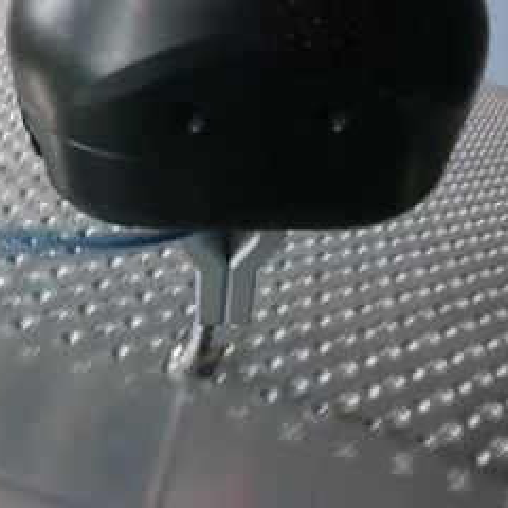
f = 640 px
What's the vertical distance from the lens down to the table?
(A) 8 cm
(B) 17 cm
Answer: (B) 17 cm
